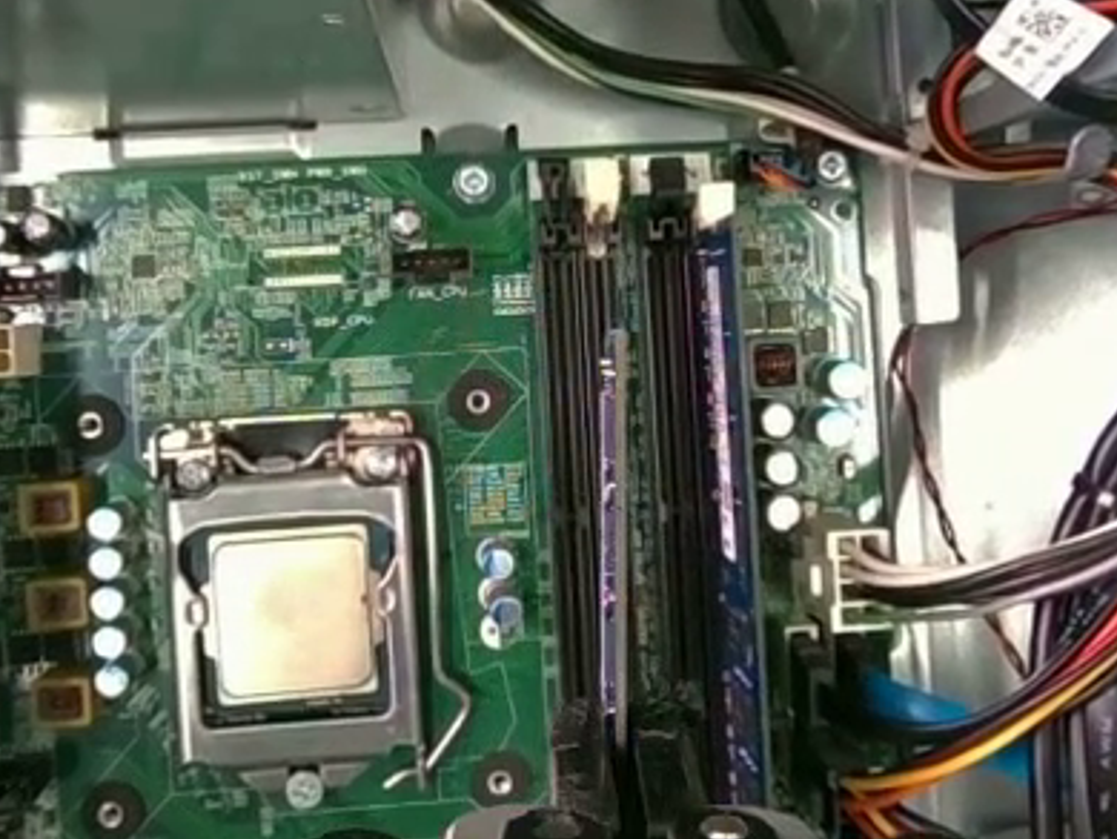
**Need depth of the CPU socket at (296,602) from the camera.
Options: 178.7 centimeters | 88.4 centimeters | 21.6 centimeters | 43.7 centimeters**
21.6 centimeters

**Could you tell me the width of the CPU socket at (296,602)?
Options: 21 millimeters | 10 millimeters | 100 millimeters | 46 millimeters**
46 millimeters

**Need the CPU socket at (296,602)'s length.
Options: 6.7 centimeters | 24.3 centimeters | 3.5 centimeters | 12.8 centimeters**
6.7 centimeters

